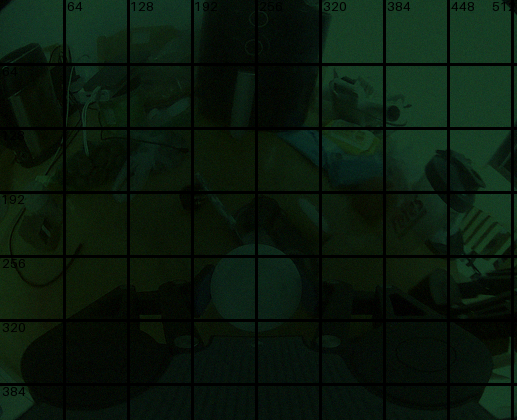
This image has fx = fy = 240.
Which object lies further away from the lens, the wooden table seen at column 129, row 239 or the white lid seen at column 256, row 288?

the wooden table

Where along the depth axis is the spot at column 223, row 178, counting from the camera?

403 mm

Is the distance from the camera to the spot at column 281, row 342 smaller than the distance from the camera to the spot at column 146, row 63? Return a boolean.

true

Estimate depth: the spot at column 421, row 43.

441 mm

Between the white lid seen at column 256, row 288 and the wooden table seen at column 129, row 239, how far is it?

254 mm

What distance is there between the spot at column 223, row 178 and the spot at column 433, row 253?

430 mm

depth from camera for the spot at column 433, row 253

378 mm

